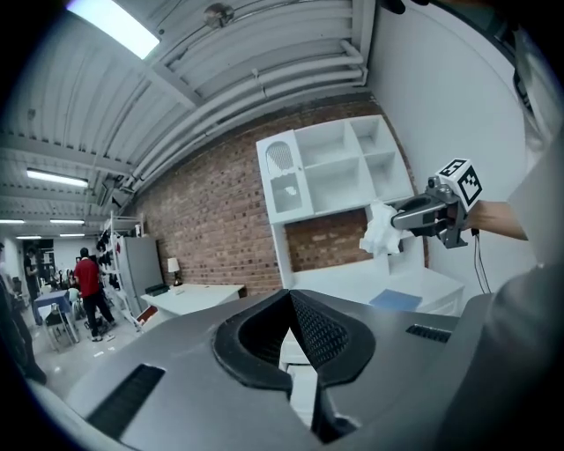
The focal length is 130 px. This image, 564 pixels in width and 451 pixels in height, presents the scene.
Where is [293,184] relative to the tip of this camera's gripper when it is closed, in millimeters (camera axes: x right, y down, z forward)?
(47, -319, 753)

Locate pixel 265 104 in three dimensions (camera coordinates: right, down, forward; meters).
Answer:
(-0.198, -1.254, 1.104)

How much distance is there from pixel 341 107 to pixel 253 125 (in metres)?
0.986

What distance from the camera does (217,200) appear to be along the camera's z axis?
1.380 meters

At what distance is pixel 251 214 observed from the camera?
4.200 feet

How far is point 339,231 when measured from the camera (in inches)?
42.77

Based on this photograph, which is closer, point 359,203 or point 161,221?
point 359,203

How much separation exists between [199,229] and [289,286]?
4.037 feet

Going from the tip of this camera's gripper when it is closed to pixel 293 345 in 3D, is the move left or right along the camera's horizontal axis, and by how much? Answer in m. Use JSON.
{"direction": "right", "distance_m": 0.035}

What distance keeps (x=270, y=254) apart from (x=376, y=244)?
1081 mm

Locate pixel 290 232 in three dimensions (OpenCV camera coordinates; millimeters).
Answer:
(51, 78, 1184)

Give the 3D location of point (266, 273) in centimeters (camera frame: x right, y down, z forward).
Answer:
(-17.5, 47.7, 123.8)

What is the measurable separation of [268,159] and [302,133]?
0.333m

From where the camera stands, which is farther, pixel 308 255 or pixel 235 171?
pixel 235 171

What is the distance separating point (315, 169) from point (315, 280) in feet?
2.789

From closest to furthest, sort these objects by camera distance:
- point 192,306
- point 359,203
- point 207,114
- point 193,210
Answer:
1. point 359,203
2. point 192,306
3. point 207,114
4. point 193,210

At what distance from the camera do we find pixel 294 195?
2.815ft

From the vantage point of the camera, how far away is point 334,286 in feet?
2.775

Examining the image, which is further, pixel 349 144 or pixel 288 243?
pixel 288 243

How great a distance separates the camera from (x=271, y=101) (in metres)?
1.087

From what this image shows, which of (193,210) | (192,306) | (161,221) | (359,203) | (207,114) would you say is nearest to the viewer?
(359,203)

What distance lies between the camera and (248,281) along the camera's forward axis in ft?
4.201

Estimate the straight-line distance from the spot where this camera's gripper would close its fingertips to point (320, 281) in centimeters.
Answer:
99.9

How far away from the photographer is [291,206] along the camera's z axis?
0.864 metres

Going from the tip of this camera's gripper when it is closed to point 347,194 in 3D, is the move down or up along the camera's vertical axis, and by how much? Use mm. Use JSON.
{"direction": "up", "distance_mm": 296}

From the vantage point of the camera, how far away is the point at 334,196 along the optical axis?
1026 millimetres

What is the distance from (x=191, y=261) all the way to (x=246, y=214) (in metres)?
1.003
